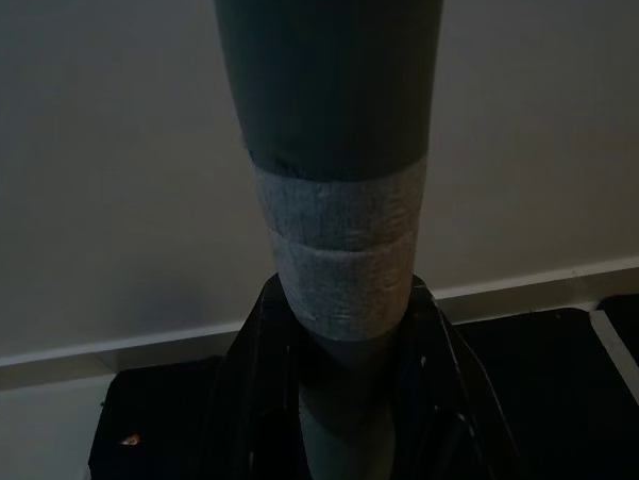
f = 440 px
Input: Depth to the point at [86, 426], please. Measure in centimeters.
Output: about 77.1 centimeters
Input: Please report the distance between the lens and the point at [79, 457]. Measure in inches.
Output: about 29.1 inches
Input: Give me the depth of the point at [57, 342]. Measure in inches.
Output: about 31.4 inches
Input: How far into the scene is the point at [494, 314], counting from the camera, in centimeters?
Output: about 79.3 centimeters
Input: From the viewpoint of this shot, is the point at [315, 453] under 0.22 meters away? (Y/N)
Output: Y
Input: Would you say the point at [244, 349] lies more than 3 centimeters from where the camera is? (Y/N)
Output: Y
